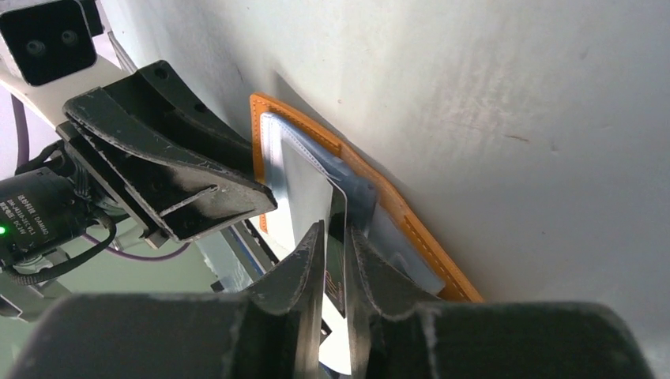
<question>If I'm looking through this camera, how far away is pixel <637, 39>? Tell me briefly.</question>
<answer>About 5.7 centimeters.</answer>
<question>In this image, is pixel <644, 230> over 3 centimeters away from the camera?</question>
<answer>yes</answer>
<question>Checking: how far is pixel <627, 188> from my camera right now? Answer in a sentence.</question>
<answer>It's roughly 6.7 centimeters from the lens.</answer>
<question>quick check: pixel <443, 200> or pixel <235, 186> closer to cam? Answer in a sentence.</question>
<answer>It's pixel <443, 200>.</answer>
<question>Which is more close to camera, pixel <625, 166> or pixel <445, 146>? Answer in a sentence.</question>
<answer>The nearer one is pixel <625, 166>.</answer>
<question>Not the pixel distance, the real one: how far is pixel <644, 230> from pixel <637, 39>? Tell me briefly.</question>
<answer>3.7 centimeters or so.</answer>
